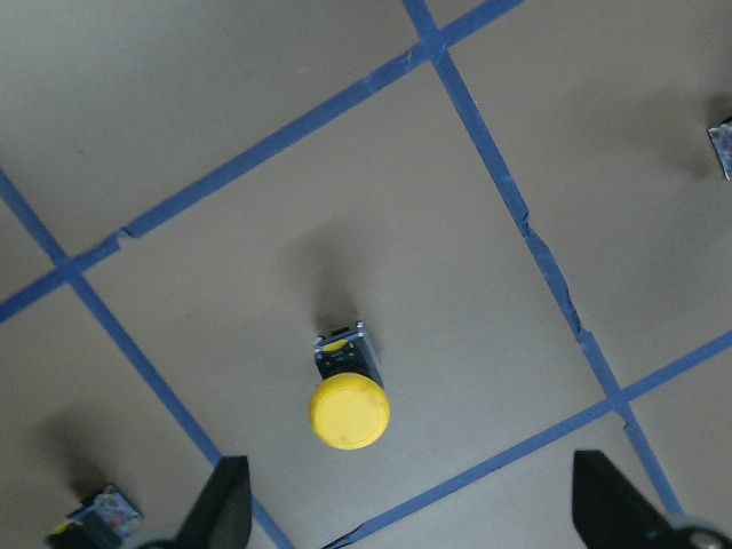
The spot at (82, 225) and the spot at (510, 471): which of them is farther from the lens? Answer in a sentence. The spot at (510, 471), it's more distant.
what is distance of the spot at (169, 195) to the camera
In inches, please. Answer in a sentence. The camera is 12in from the spot at (169, 195).
The spot at (444, 499): how much farther than the spot at (267, 46) (inches)? Answer in a sentence. It's 3in farther away.
The spot at (122, 512) is how far from the camera (inches)? Answer in a sentence. It's roughly 13in from the lens.
Between the spot at (101, 530) and the spot at (82, 225), what's the distance (inches)? Tell me briefly. Roughly 7in.
Is the camera more than 5in away from the spot at (101, 530)? yes
How far apart are the spot at (169, 195) and the spot at (122, 512) in real space, point to point (inches)? Tell me briefly. About 8in.
